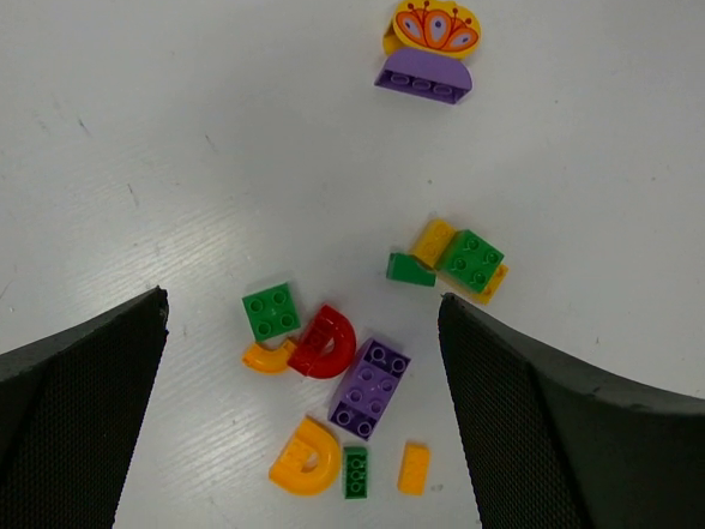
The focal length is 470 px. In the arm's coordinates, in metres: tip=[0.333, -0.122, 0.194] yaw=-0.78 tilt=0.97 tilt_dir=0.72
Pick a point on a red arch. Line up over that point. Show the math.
Red arch: at (324, 340)
Where the gripper would land: (287, 291)
Error right in the image ≈ 0.025 m
Error up in the image ≈ -0.033 m
Image right, in the arm's axes = (cos(yaw), sin(yaw)) = (cos(-0.78), sin(-0.78)) = (0.711, -0.703)
Image up, in the arm's axes = (-sin(yaw), cos(yaw)) = (0.703, 0.711)
Move = error right · image right + error up · image up = 0.025 · (0.711, -0.703) + (-0.033) · (0.703, 0.711) = (-0.005, -0.041) m
Target = tip + move = (0.333, -0.122) + (-0.005, -0.041) = (0.328, -0.163) m
Length of the move = √((-0.005)² + (-0.041)²) = 0.041 m
Lined up before the move (within 0.02 m)? 0.041 ≥ 0.02, so no
